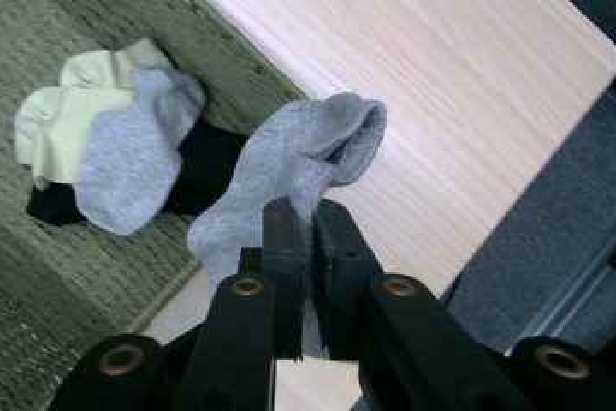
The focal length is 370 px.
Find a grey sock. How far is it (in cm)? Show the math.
Location: (130, 166)
Opposite edges: (106, 228), (164, 68)
Size in pixels = sqrt((164 - 106)^2 + (228 - 68)^2) = 170 px
Physical size: about 12.9 cm
Depth = focal length * physical size / size in pixels = 370 * 12.9 / 170 = 28.1 cm
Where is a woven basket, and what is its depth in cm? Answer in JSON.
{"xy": [26, 286], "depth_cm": 31.1}
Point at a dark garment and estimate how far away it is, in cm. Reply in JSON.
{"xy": [211, 148], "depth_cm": 28.4}
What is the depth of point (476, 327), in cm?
99.7
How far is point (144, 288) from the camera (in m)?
0.318
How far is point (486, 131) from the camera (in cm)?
35.6
